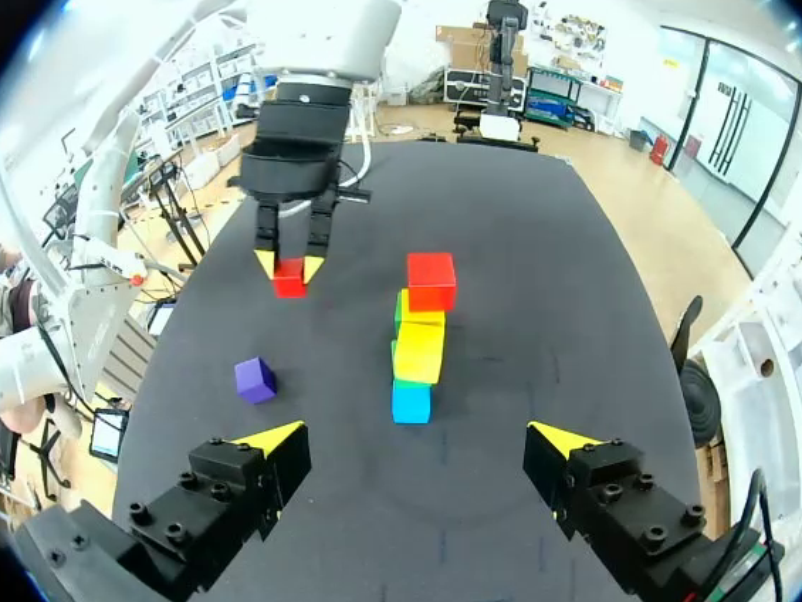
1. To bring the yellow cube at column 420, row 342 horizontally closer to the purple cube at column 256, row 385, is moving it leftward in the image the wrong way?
No.
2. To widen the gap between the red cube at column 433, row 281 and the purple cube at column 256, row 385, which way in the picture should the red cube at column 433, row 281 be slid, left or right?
Right.
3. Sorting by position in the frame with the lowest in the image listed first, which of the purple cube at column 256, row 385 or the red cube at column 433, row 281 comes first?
The purple cube.
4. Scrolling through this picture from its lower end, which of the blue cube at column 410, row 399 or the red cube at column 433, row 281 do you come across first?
The blue cube.
